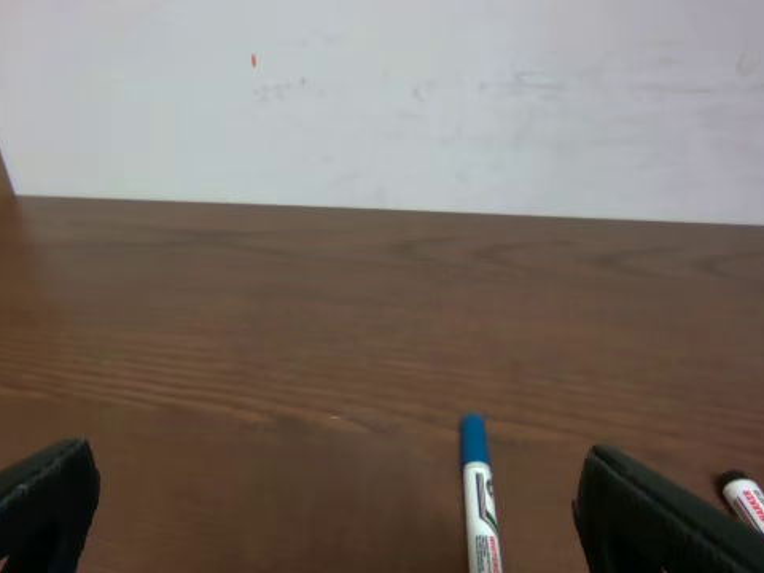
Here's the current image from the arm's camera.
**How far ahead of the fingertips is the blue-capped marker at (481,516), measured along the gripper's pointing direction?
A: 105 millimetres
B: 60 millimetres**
A

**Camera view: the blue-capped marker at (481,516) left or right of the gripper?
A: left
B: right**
B

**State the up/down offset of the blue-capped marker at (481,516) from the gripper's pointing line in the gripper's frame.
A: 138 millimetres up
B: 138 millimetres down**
B

